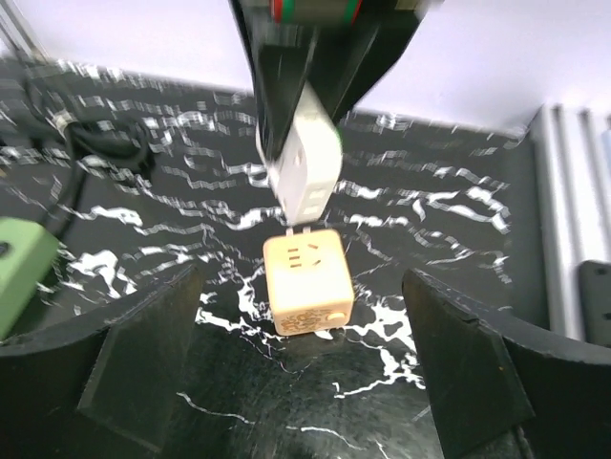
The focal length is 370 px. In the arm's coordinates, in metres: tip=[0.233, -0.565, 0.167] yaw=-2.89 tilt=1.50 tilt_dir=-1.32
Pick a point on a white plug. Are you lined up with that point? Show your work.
White plug: at (304, 176)
Spot straight below the gripper: (306, 382)
Gap right in the image ≈ 0.000 m
Gap up in the image ≈ 0.048 m
Image right, in the arm's axes = (cos(yaw), sin(yaw)) = (cos(-2.89), sin(-2.89)) = (-0.969, -0.249)
Image up, in the arm's axes = (-sin(yaw), cos(yaw)) = (0.249, -0.969)
Move = gap right × image right + gap up × image up = 0.000 × (-0.969, -0.249) + 0.048 × (0.249, -0.969) = (0.012, -0.047) m
New position = tip + move = (0.233, -0.565) + (0.012, -0.047) = (0.245, -0.612) m
Length of the move = √(0.012² + (-0.047)²) = 0.049 m
Lined up (within 0.02 m)? 0.049 ≥ 0.02, so no
